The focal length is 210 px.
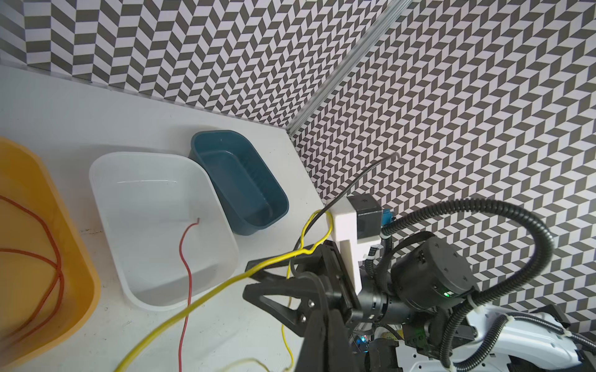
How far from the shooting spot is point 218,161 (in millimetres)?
576

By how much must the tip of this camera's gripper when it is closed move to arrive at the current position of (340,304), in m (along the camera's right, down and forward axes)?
(0.020, 0.039, 0.104)

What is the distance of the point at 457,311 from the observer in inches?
8.83

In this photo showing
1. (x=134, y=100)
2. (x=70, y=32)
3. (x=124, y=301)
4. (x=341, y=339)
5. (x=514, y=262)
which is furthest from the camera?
(x=514, y=262)

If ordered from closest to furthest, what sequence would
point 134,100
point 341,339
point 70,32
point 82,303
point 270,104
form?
point 341,339 → point 82,303 → point 70,32 → point 134,100 → point 270,104

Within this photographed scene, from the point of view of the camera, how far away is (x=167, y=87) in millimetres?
525

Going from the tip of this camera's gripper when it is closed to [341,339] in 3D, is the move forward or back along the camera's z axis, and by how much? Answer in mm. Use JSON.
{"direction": "back", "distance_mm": 22}

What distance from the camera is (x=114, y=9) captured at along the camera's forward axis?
14.78 inches

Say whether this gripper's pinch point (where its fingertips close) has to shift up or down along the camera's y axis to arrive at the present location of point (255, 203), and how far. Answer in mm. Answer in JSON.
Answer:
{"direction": "up", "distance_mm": 47}

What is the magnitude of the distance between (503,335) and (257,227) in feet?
1.451

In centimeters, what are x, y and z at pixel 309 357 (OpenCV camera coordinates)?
(-0.4, 4.5, 6.4)

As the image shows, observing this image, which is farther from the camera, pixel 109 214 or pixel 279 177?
pixel 279 177

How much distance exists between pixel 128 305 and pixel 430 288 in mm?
421

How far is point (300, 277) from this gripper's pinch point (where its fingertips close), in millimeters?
106

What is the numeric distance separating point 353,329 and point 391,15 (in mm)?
836

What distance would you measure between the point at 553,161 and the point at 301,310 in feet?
2.272

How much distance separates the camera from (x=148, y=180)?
1.333 ft

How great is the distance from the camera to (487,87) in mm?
561

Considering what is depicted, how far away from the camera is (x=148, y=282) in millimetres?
341

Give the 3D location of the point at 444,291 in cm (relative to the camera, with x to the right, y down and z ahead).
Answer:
(12.8, 8.5, 21.5)

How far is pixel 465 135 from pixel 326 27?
499mm

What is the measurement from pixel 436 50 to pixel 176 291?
33.91 inches

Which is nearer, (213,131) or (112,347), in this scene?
(112,347)

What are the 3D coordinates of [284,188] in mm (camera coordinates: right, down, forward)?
(-126, -48, 740)

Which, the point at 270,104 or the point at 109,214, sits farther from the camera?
the point at 270,104

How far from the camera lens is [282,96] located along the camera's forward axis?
2.482 feet

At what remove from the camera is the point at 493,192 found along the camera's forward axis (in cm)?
58.2
